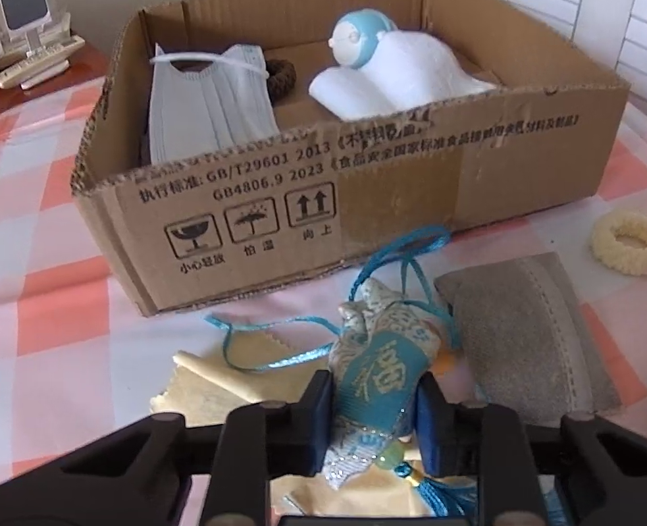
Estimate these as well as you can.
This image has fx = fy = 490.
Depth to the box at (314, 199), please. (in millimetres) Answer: 195 millimetres
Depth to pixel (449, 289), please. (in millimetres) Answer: 208 millimetres
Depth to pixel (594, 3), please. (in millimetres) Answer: 357 millimetres
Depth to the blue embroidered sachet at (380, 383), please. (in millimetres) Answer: 128 millimetres
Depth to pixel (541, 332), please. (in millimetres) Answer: 186 millimetres
